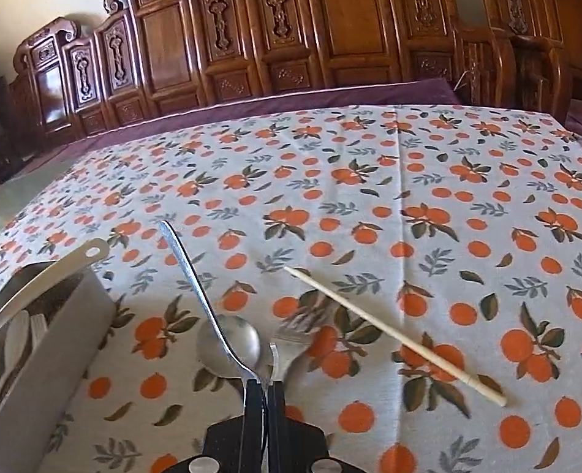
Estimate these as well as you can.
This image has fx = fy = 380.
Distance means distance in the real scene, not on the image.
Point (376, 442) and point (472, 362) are 0.082 m apart.
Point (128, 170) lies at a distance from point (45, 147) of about 1.484 m.
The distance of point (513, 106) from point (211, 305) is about 0.691 m.
